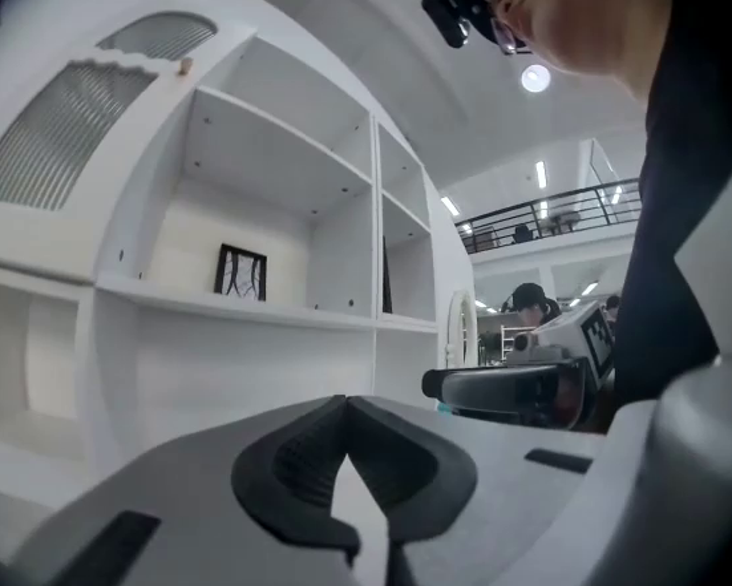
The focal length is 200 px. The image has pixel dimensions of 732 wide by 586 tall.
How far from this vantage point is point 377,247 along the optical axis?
0.421 meters

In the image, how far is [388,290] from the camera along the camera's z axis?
1.583ft

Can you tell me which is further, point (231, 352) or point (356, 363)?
point (356, 363)

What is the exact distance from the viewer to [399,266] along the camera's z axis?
71.3 centimetres

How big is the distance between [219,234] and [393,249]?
1.846 ft

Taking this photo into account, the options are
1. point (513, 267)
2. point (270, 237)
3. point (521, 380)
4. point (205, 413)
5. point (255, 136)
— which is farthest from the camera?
point (513, 267)

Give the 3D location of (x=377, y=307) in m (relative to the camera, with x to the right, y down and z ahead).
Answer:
(0.023, 0.028, 0.391)

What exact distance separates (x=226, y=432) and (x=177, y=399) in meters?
0.442

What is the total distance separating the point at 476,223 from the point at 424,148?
2.101 metres

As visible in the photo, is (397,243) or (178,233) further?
(397,243)

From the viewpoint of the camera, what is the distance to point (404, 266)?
2.297ft

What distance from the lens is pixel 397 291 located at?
2.291 feet

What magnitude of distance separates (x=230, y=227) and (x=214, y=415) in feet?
1.470

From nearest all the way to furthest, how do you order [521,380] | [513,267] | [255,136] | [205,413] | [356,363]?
[521,380] < [255,136] < [205,413] < [356,363] < [513,267]

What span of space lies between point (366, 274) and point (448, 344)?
3.880 feet

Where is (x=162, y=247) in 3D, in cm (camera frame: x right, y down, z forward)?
(-42.2, -10.2, 29.8)

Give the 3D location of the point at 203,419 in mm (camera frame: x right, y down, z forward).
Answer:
(-355, 281, 315)

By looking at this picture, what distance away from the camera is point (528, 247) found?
3306mm

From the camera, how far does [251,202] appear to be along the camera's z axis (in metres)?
0.462

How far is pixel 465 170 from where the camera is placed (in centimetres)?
398.3

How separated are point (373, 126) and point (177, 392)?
85.8 centimetres

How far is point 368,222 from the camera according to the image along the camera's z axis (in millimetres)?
432

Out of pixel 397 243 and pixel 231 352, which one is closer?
pixel 231 352
